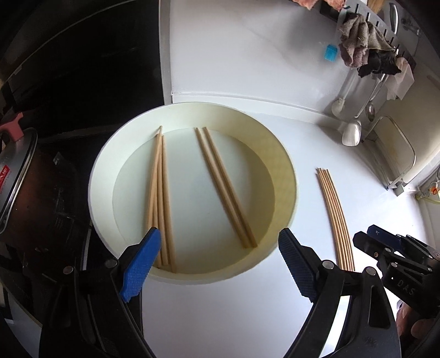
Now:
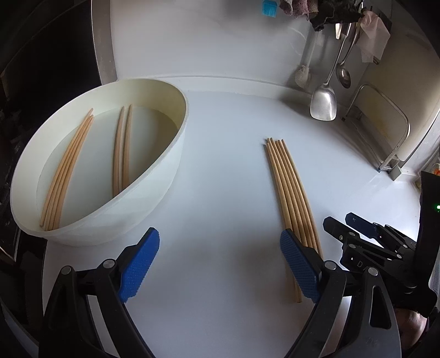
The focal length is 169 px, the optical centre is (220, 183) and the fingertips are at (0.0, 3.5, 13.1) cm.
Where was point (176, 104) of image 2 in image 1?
[257, 136]
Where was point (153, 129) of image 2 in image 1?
[239, 156]
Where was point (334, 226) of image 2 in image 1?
[366, 242]
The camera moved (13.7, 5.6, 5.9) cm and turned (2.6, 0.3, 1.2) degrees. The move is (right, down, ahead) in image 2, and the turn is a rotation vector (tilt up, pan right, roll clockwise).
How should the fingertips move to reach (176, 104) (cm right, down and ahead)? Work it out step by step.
In image 1: (257, 136)
Lens distortion: too large to triangulate
Depth by eye ≈ 22.1 cm
Right of the camera ≈ -6.4 cm
Down from the camera ≈ -11.5 cm
Offset = (right, down, depth) − fingertips = (-6.4, -11.5, 22.1) − (0.0, 3.5, 13.1) = (-6.4, -15.0, 9.0) cm
Is that point where the fingertips would close? no
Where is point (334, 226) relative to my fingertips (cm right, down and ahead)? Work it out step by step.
In image 1: (366, 242)
Lens distortion: too large to triangulate
Depth by eye ≈ 15.7 cm
Right of the camera ≈ 13.1 cm
Down from the camera ≈ 4.9 cm
Offset = (right, down, depth) − fingertips = (13.1, 4.9, 15.7) − (0.0, 3.5, 13.1) = (13.1, 1.4, 2.6) cm
Is that point where the fingertips would close? no
